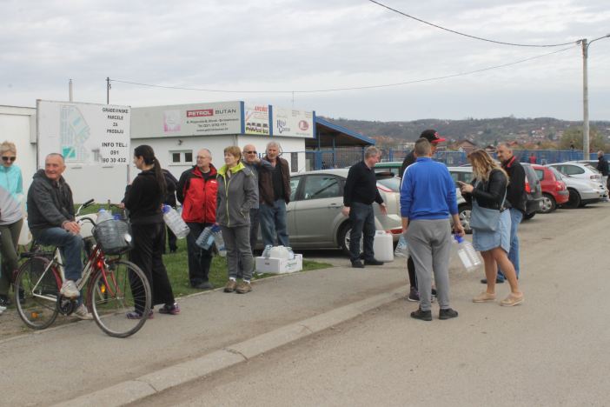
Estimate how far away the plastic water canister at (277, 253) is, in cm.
1041.4
